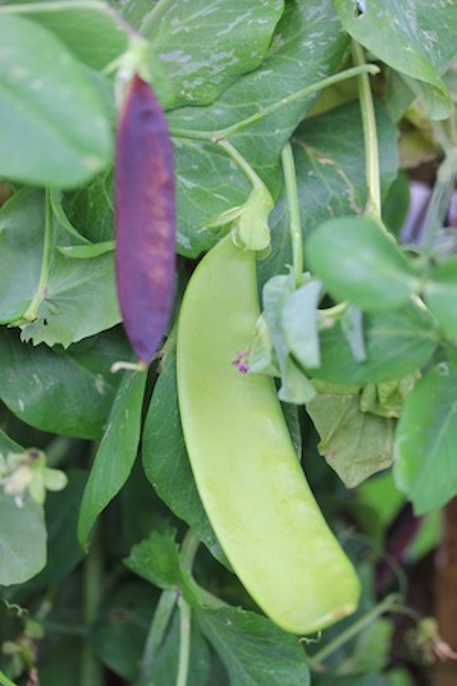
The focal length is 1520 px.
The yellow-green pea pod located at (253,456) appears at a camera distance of 349 millimeters.
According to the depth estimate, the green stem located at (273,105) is 373 millimeters from the camera.
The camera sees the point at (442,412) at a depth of 328 millimeters.
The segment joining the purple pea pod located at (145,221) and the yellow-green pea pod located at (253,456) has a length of 72 millimeters.
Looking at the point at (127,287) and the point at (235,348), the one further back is the point at (235,348).
